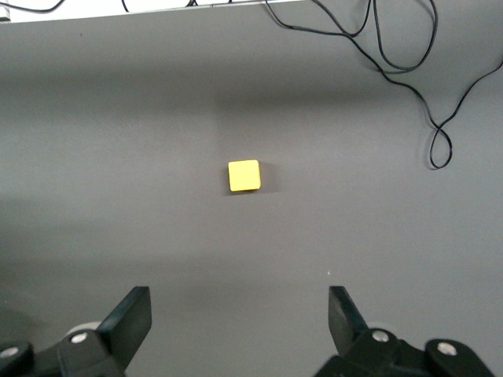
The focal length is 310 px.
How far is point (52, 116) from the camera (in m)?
0.580
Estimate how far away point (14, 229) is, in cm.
59.5
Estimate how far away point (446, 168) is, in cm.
54.4
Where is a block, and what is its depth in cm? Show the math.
Pixel: (244, 172)
Edges: (243, 161), (245, 190)
Apparent size = √((245 − 243)² + (190 − 161)²) = 29 px
Real size ≈ 4.9 cm
Distance from the camera = focal length × real size / apparent size = 310 × 4.9 / 29 = 52.4 cm
